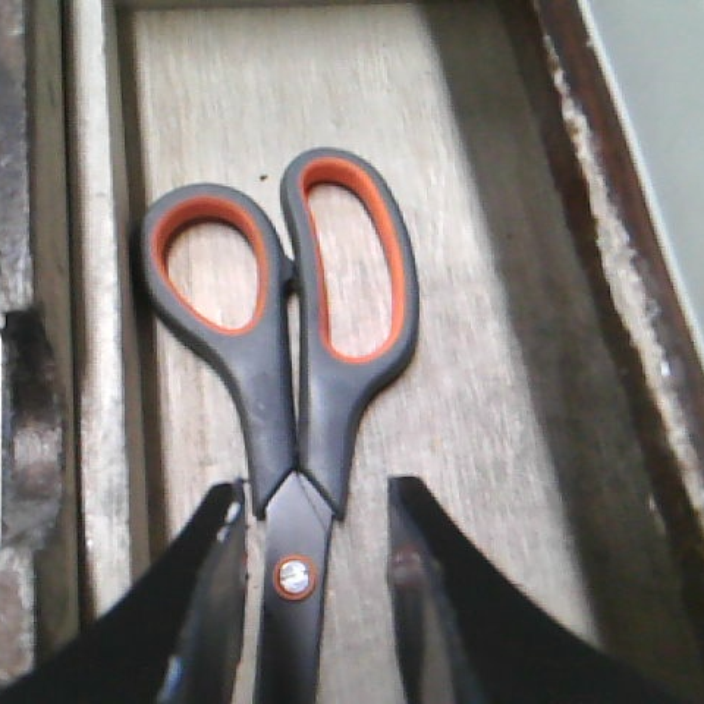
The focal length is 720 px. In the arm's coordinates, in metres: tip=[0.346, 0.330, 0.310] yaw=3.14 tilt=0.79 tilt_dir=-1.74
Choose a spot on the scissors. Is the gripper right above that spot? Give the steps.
Scissors: at (298, 461)
Going straight down, the gripper lands at: (278, 575)
Offset right in the picture: about 0.005 m
Offset up in the picture: about 0.028 m
Picture right, in the arm's axes = (cos(yaw), sin(yaw)) = (cos(3.14), sin(3.14)) = (-1.000, 0.002)
Picture up, in the arm's axes = (-sin(yaw), cos(yaw)) = (-0.002, -1.000)
Move = offset right * picture right + offset up * picture up = 0.005 * (-1.000, 0.002) + 0.028 * (-0.002, -1.000) = (-0.005, -0.028) m
Target = tip + move = (0.346, 0.330) + (-0.005, -0.028) = (0.341, 0.302) m
Distance to move = sqrt((-0.005)^2 + (-0.028)^2) = 0.028 m
Lined up (within 0.02 m)? 0.028 >= 0.02, so no
